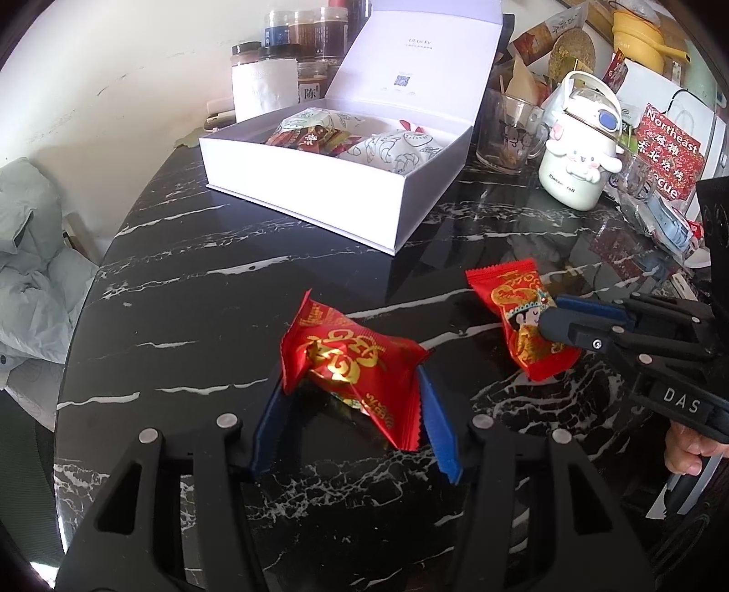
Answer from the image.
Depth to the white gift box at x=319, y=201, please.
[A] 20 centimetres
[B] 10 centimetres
A
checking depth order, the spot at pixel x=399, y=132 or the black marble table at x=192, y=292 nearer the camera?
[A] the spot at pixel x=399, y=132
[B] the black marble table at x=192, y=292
B
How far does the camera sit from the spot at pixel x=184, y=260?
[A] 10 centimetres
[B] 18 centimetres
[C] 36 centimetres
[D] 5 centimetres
B
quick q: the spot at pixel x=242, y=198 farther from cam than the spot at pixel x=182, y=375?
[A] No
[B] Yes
B
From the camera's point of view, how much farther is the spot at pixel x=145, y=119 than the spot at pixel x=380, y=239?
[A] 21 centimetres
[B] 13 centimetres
A
